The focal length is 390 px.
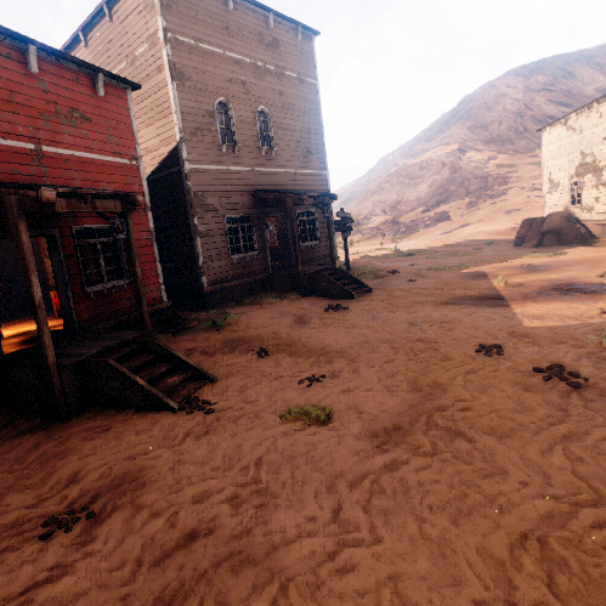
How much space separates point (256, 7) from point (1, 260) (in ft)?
43.6

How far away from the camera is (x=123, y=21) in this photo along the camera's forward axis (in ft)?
40.8

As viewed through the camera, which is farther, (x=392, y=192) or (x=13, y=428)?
(x=392, y=192)

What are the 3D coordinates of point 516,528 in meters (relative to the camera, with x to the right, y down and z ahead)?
(1.69, 1.78, 3.28)

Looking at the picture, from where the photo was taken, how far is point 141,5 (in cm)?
1168

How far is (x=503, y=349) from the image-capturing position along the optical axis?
7166 millimetres

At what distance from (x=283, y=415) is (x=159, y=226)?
34.8ft

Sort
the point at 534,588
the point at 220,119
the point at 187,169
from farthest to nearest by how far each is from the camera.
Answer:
the point at 220,119, the point at 187,169, the point at 534,588

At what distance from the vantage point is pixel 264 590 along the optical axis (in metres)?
2.94

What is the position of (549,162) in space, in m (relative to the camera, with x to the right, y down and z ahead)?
(16.10, -9.33, 26.04)

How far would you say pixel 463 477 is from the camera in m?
3.94

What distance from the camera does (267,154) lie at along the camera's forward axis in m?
15.0

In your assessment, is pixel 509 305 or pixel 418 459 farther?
pixel 509 305

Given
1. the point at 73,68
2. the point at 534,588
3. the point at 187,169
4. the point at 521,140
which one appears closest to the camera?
the point at 534,588

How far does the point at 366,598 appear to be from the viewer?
281 centimetres

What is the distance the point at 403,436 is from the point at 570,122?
26.2 m

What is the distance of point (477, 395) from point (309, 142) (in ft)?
47.3

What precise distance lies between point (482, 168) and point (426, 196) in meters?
7.23

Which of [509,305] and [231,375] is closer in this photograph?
[231,375]

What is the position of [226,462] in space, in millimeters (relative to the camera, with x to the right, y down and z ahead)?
(-902, 1837, 4569)

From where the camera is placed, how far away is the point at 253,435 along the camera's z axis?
5.10m

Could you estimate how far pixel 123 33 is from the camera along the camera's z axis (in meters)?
12.6

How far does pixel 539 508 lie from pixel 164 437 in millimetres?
4283
